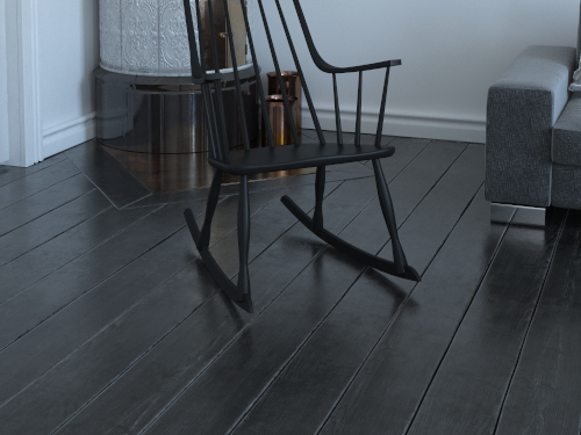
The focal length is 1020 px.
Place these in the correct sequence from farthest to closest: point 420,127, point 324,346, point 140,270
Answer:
point 420,127
point 140,270
point 324,346

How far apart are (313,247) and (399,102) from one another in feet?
5.25

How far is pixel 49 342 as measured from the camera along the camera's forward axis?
8.86 ft

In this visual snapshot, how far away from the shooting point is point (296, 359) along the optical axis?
2605 millimetres

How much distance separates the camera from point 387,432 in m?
2.27

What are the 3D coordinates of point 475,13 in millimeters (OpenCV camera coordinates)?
(835, -906, 4511)

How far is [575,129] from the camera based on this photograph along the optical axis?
336 centimetres

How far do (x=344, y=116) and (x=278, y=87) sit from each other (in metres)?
0.36

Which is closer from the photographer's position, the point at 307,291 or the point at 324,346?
the point at 324,346

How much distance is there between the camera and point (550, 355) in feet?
8.56

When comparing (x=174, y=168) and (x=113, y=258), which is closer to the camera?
(x=113, y=258)

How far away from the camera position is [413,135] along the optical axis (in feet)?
15.6

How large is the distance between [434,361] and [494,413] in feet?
0.89

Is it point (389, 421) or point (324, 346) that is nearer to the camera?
point (389, 421)

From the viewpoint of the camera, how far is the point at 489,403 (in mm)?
2387

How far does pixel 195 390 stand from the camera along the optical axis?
2457mm

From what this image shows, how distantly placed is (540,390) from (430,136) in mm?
2414

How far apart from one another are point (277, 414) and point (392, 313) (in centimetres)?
61

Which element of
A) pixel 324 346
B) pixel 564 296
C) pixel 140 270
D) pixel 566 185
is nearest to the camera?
pixel 324 346

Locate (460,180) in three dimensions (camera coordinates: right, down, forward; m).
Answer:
(0.67, -0.14, 4.09)

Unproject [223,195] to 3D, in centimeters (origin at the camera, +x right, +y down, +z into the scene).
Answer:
(-25, -8, 390)

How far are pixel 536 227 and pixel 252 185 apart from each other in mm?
1112

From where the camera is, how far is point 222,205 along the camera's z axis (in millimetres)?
3773
